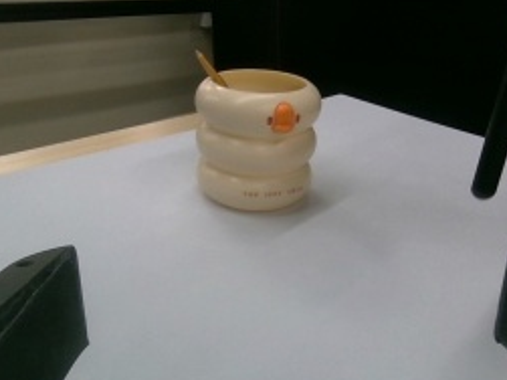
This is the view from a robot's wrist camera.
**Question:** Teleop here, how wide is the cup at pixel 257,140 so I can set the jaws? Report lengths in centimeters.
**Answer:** It's about 9.8 cm across.

